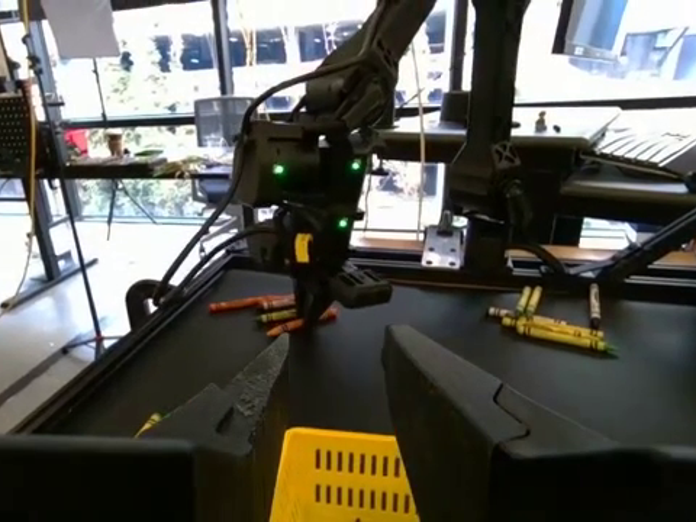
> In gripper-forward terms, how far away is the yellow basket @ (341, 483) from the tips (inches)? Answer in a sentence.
The fingertips would draw even with the yellow basket @ (341, 483) after a forward move of 5.4 inches.
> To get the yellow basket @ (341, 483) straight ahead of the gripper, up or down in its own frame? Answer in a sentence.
In gripper coordinates, the vertical direction toward the yellow basket @ (341, 483) is down.
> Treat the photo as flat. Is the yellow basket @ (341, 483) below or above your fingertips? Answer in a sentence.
In the photo, the yellow basket @ (341, 483) is below the fingertips.
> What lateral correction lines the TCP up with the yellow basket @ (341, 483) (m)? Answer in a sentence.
The lateral shift required before the jaws line up with the yellow basket @ (341, 483) is 0.027 metres right.
